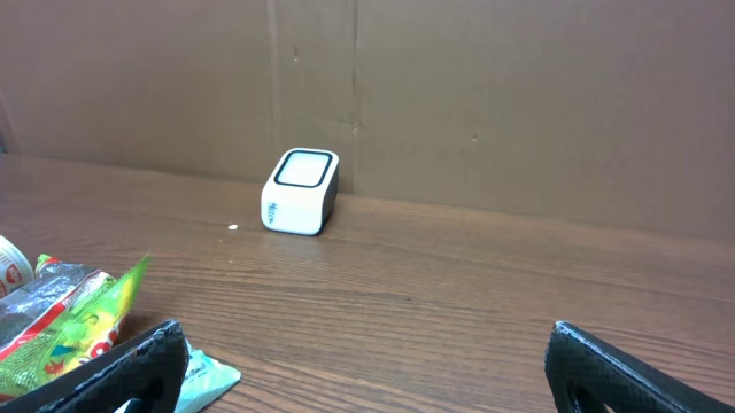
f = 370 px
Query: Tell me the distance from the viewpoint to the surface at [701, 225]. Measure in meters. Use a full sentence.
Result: The range from the camera to the surface at [701, 225] is 0.545 m.
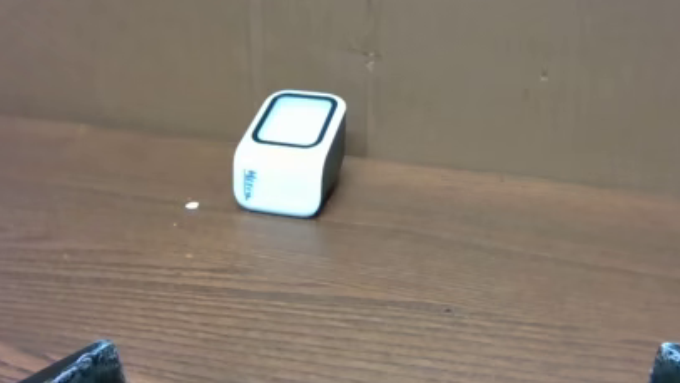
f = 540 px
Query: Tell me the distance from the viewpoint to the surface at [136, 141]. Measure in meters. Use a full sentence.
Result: The range from the camera to the surface at [136, 141] is 0.711 m.
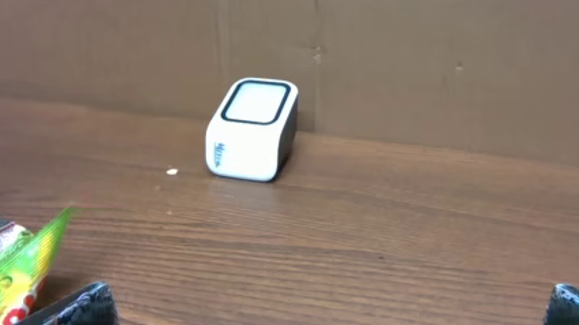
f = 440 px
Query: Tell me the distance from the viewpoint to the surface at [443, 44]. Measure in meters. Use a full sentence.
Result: The range from the camera to the surface at [443, 44] is 0.552 m.
